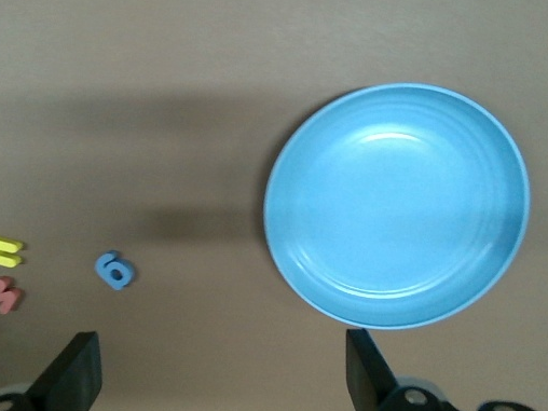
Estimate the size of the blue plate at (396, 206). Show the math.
True span: about 19.6 cm
Opposite edges: (264, 206), (528, 206)
Apparent span = 528 - 264 = 264 px
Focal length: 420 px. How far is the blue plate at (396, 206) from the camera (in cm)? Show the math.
Depth = focal length * true span / apparent span = 420 * 19.6 / 264 = 31.2 cm
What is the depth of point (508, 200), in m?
0.32
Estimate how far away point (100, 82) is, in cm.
32.8
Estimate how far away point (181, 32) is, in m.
0.32
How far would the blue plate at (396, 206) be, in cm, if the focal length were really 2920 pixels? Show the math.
Depth = focal length * true span / apparent span = 2920 * 19.6 / 264 = 216.8 cm
